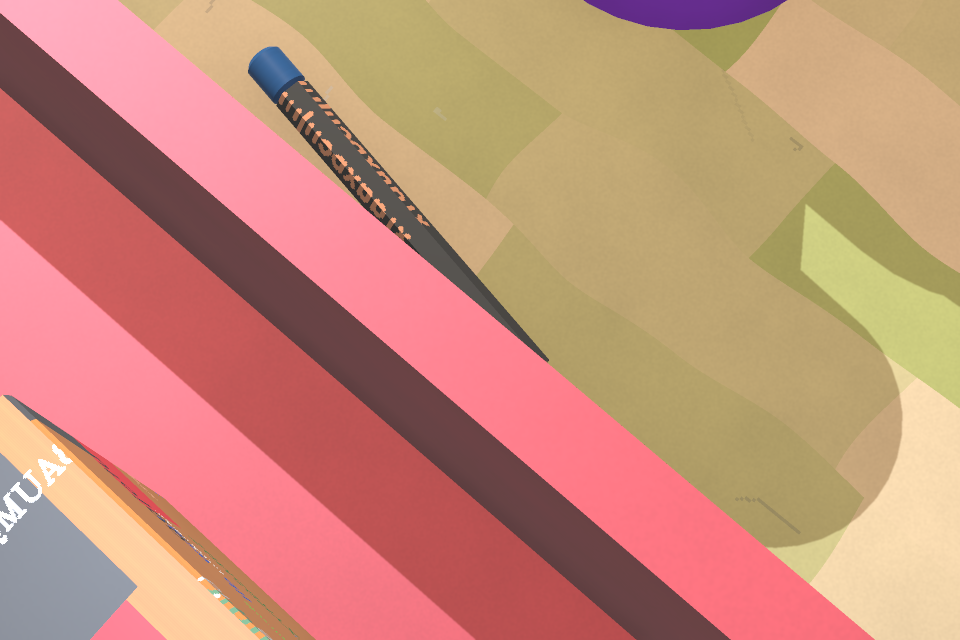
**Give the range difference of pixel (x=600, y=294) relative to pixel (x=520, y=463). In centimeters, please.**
12.3 cm

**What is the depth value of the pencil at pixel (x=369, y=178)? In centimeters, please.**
31.8 cm

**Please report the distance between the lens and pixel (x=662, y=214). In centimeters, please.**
32.4 cm

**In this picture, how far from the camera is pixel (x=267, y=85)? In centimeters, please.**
32.3 cm

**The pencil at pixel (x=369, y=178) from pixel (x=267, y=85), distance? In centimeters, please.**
2.9 cm

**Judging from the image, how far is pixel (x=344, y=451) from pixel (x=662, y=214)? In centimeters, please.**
8.1 cm

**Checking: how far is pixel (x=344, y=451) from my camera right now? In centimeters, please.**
31.2 cm

